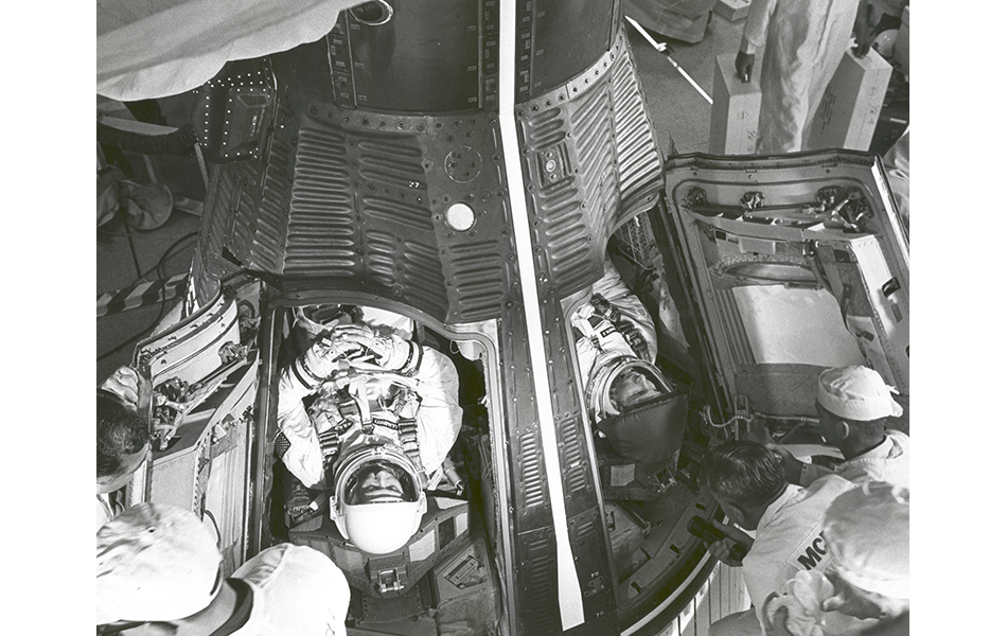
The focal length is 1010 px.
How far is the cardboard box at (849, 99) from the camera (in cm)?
240.8
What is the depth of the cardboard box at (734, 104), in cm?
244.3
